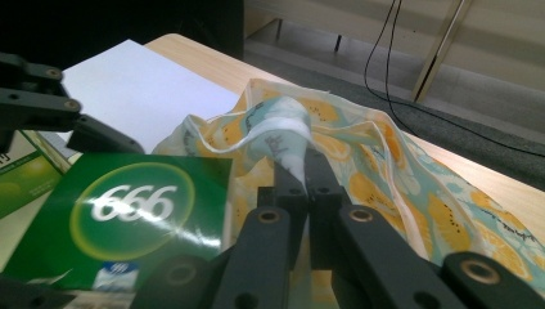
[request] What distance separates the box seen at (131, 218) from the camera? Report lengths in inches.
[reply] 4.3 in
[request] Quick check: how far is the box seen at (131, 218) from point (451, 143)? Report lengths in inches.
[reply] 58.4 in
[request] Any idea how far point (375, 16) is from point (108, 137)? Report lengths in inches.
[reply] 56.6 in
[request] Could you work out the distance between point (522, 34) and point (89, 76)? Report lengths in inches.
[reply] 56.2 in
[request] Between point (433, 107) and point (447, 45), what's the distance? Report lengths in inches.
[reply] 13.2 in
